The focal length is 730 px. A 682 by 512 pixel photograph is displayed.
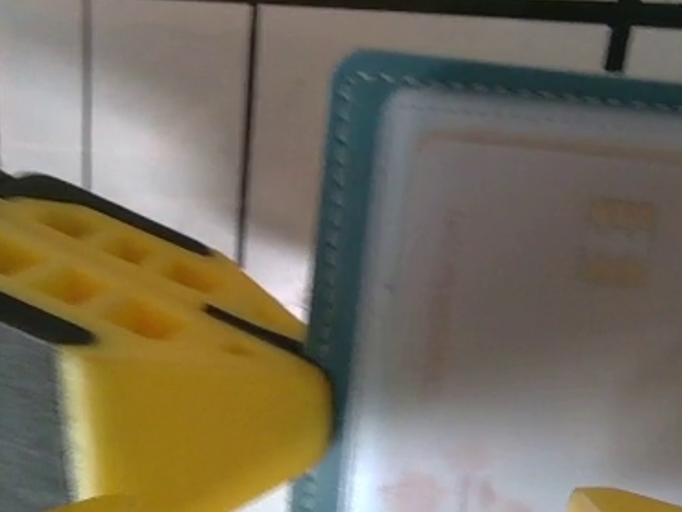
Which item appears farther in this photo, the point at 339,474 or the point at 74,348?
the point at 339,474

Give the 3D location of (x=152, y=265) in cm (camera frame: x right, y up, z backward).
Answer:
(-3.1, -0.2, -12.1)

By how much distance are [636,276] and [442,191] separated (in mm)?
28

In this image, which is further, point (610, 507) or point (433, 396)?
point (433, 396)

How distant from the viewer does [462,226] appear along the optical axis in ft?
0.319

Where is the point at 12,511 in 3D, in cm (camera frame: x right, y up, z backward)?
(-4.5, -3.5, -9.8)

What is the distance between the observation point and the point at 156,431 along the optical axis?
94mm

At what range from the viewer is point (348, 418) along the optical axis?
0.109m

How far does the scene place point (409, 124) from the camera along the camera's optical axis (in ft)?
0.314

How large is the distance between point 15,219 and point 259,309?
0.138 ft

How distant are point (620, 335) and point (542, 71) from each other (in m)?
0.036

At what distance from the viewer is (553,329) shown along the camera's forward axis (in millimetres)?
99

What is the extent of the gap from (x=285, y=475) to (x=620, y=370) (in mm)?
50

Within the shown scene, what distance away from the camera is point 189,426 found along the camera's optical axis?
97 millimetres

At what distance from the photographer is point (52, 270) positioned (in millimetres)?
107

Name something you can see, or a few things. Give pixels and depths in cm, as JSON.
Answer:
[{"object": "pale credit card", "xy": [616, 328], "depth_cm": 9.7}, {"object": "holder", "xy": [348, 346], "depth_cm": 10.6}]

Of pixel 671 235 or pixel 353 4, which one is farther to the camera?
pixel 353 4

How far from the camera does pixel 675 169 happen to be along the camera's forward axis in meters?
0.092
